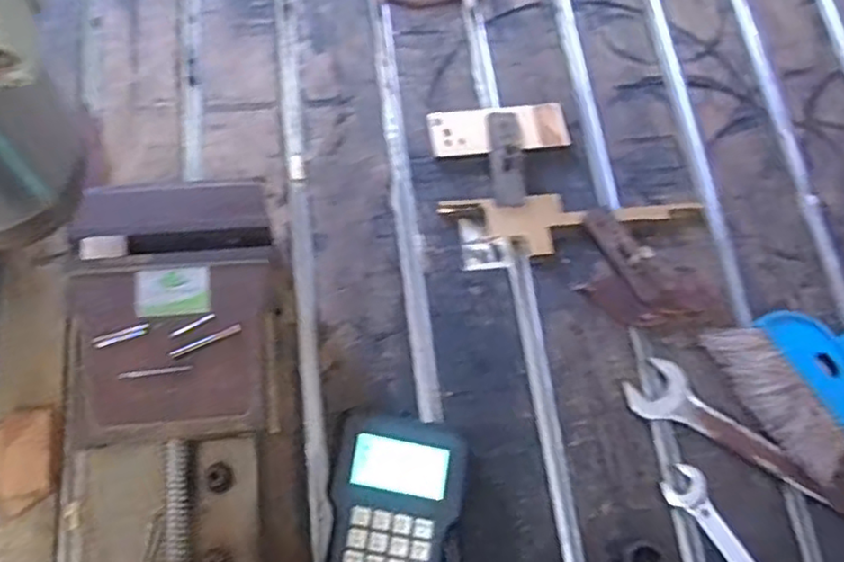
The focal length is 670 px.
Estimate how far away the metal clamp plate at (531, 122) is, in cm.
64.7
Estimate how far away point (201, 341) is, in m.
0.470
